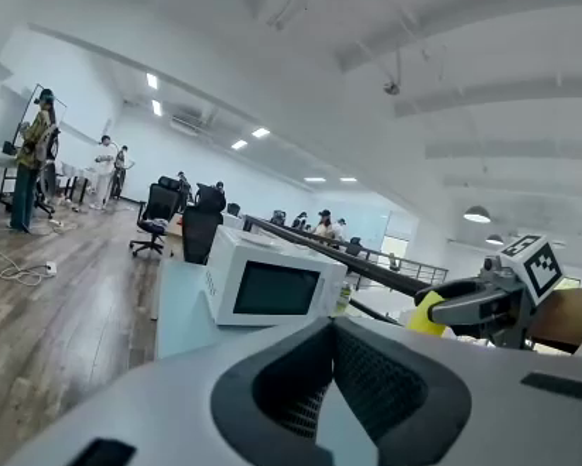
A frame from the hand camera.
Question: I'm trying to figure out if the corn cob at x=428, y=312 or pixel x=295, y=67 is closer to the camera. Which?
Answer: the corn cob at x=428, y=312

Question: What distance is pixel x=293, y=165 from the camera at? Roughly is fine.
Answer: 523 cm

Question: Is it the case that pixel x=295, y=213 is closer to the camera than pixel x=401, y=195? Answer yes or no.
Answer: no

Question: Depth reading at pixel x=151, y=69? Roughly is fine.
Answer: 170 cm

